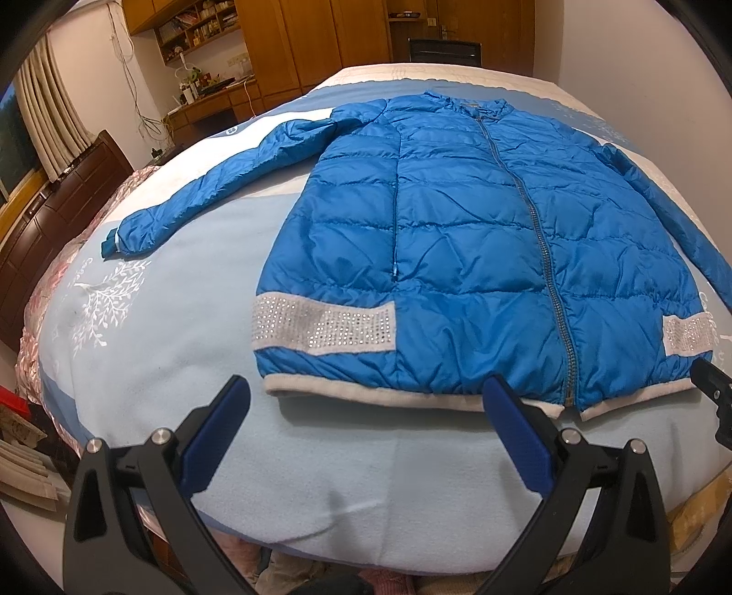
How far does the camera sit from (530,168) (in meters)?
0.268

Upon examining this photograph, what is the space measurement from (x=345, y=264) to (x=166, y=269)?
9.51 inches

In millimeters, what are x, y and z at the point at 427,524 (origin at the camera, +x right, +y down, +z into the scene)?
(34, 126, 118)

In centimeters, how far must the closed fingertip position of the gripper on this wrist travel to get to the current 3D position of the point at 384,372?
2.3

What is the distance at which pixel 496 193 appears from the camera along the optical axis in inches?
9.15

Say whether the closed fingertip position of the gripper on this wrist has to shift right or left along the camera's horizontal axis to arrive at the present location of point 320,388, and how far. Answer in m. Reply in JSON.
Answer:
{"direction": "left", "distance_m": 0.026}

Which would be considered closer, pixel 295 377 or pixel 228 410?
pixel 228 410

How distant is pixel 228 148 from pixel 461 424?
588 mm

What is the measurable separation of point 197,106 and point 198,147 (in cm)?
213.2

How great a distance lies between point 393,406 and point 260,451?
9.3 centimetres

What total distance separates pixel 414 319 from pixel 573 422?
0.130 meters

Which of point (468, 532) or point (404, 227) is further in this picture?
point (404, 227)

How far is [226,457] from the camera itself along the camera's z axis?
154 mm

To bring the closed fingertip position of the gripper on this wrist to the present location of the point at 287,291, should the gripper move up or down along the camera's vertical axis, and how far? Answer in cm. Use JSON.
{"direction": "up", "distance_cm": 4.1}

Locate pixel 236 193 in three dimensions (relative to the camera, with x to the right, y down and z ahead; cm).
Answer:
(-17.8, -14.6, 33.2)

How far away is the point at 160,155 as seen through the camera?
1.718 metres

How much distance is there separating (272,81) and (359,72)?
1395 mm

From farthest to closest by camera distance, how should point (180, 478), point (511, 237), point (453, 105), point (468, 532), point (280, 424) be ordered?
point (453, 105) > point (511, 237) > point (280, 424) > point (468, 532) > point (180, 478)

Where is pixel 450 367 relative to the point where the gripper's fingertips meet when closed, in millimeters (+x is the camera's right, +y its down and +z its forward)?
(46, 2, 17)

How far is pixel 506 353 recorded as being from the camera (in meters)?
0.146

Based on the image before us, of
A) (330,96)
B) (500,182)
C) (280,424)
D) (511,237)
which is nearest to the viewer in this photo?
(280,424)

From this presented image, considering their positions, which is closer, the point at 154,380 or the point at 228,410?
the point at 228,410

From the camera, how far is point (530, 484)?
6.1 cm

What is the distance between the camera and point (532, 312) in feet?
0.531

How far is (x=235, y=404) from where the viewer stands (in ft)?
0.302

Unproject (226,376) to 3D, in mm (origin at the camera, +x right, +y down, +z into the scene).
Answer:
(-107, 57, 189)

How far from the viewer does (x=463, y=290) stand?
0.598ft
